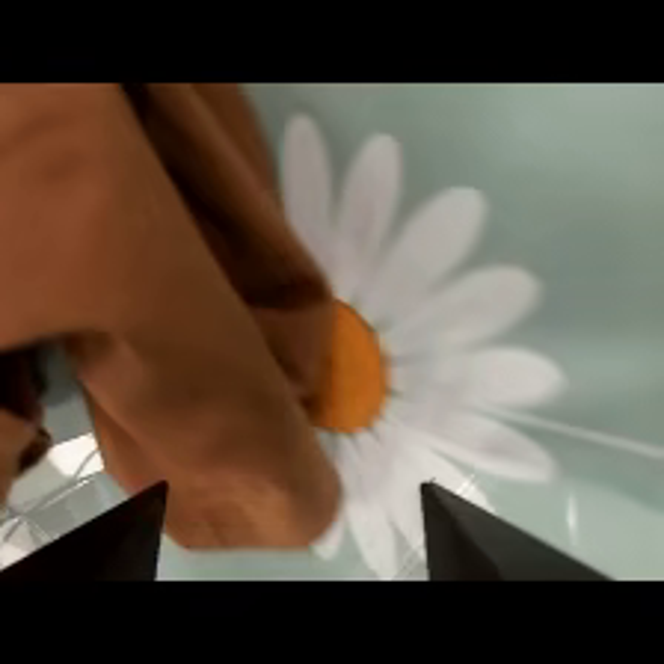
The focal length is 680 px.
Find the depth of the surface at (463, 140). 0.145 meters
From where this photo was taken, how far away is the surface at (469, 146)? 0.146 meters
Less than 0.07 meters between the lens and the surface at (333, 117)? no
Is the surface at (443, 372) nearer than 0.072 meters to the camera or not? no
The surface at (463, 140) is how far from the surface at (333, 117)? 0.033 meters
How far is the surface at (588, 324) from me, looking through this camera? 0.145 meters
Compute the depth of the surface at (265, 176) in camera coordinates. 0.173 meters
